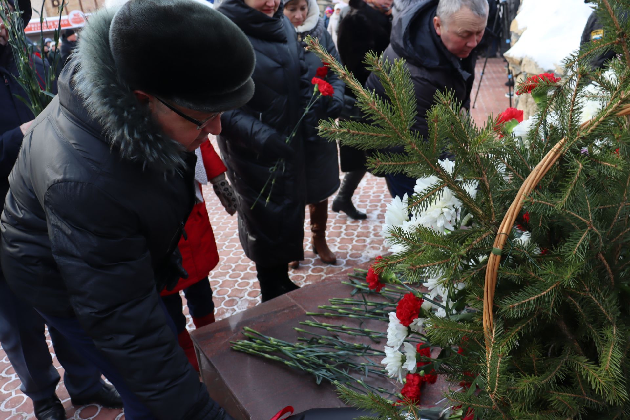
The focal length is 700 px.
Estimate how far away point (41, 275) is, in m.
2.26
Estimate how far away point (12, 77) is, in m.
2.87
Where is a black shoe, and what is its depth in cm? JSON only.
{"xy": [101, 398], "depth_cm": 320.7}
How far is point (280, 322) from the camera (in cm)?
272.3
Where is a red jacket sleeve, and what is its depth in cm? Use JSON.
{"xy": [212, 161], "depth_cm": 314.9}
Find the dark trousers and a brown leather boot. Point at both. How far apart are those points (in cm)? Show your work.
Dark trousers: pixel (193, 302), depth ≈ 319.4 cm
Brown leather boot: pixel (321, 232), depth ≈ 420.7 cm
Gap across the image ≈ 65.9 cm
Depth gap = 420.7 − 319.4 = 101.3 cm
Total distance = √(gap across the image² + depth gap²) = √(65.9² + 101.3²) = 120.8 cm
